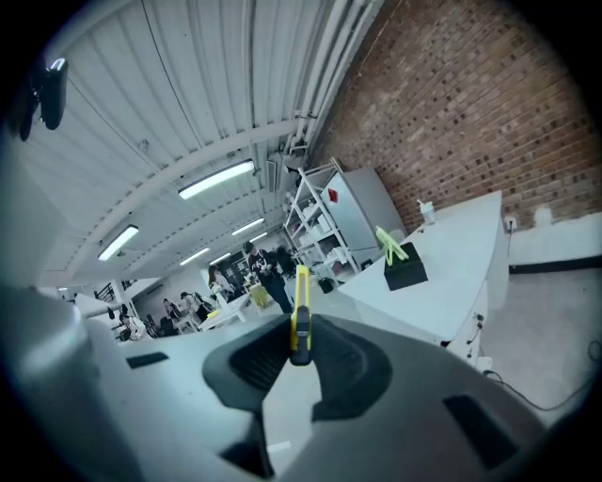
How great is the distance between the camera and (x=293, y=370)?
1.17 metres

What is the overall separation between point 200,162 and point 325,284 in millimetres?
2965

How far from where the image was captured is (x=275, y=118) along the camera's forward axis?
1.77m

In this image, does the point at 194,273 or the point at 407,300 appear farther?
the point at 194,273

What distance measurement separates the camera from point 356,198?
1.37 meters

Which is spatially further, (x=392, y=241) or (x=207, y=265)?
(x=207, y=265)

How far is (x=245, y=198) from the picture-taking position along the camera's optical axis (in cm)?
359.0

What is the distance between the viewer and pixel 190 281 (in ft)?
13.82

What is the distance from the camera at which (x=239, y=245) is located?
4719mm

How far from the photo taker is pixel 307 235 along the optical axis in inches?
123.99

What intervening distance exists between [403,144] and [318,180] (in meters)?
1.34

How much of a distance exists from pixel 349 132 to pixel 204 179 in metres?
2.14

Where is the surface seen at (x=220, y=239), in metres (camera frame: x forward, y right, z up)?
(4.484, -2.787, 0.138)

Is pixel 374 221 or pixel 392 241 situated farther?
pixel 374 221

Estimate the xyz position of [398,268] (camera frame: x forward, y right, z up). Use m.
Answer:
(0.445, 0.340, -0.089)

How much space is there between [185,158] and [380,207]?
103.97 inches

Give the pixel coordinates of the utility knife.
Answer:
(299,315)

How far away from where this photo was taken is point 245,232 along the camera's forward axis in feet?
15.36
